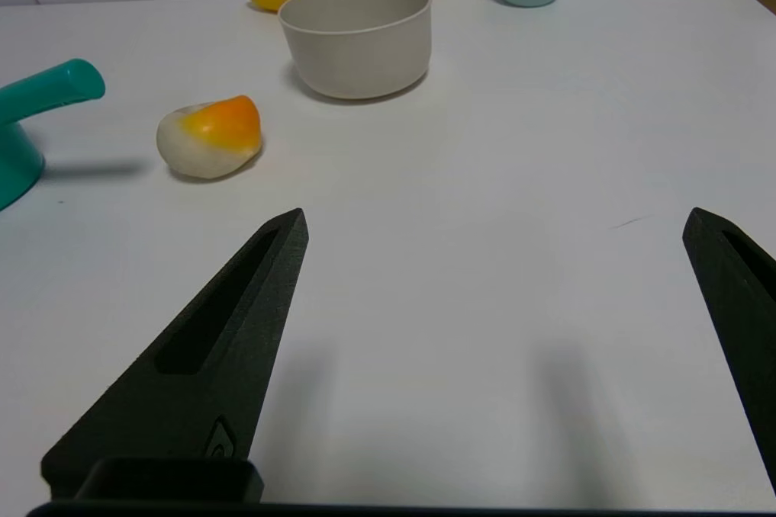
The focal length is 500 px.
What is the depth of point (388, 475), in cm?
17.7
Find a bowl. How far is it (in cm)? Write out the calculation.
Position in the image: (364, 60)
Endpoints: (286, 39), (430, 39)
Span in the image = 430 − 286 = 144 px
Actual span ≈ 10.7 cm
Distance from the camera = focal length × actual span ÷ span in the image = 500 × 10.7 ÷ 144 = 37.2 cm
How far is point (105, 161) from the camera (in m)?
0.340
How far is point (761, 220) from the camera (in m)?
0.274
